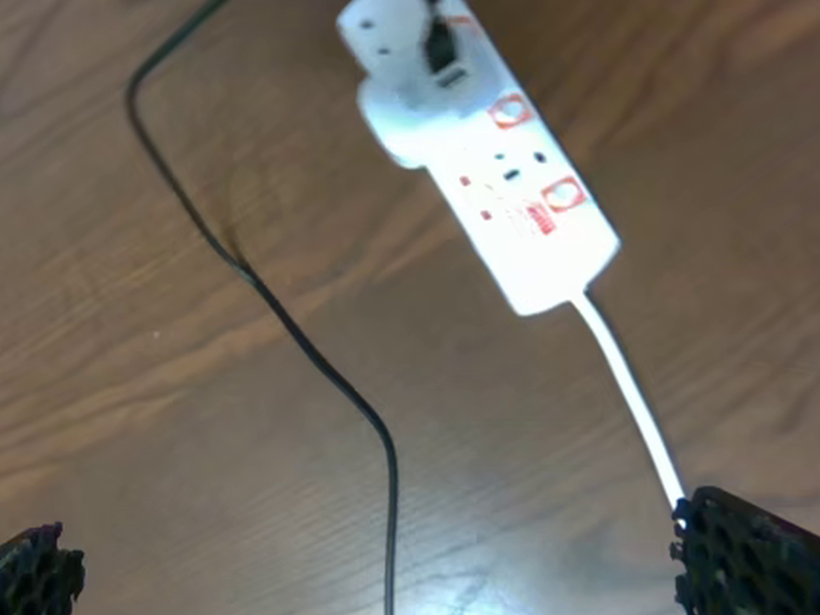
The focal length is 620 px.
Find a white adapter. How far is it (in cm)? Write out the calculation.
Position in the image: (454, 118)
Edge pixels: (490, 267), (593, 199)
Size in pixels = √((593 − 490)² + (267 − 199)²) = 123 px
Actual size ≈ 6.5 cm
Distance = focal length × actual size ÷ size in pixels = 620 × 6.5 ÷ 123 = 32.8 cm
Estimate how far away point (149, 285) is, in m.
0.405
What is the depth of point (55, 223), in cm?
42.2
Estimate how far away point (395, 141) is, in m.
0.314
